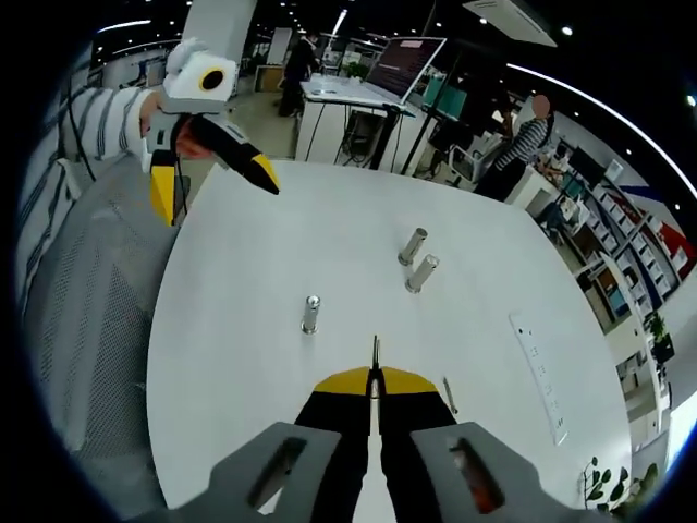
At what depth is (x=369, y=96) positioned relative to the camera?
1.648ft

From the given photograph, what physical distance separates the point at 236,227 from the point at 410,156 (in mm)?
1755

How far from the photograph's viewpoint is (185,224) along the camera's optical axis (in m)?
0.29

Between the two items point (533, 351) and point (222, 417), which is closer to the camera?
point (222, 417)

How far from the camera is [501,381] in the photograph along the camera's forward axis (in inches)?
10.98

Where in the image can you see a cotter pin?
(376, 351)

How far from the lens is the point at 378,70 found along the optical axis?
58.1 cm

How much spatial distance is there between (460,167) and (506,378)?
2.12 meters

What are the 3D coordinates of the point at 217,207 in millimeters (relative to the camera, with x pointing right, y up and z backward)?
(-258, 105, -339)

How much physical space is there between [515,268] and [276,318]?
0.54 metres

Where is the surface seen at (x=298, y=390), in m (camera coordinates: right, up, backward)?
(-0.068, -0.130, -0.212)

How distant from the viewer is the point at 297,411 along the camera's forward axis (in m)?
0.20

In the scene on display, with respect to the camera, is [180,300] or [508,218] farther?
[508,218]

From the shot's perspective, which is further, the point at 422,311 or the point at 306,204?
the point at 306,204

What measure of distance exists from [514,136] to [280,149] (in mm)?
2244

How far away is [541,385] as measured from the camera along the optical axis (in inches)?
11.37

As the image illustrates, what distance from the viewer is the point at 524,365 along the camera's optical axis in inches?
12.18

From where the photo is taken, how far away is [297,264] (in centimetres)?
31.6
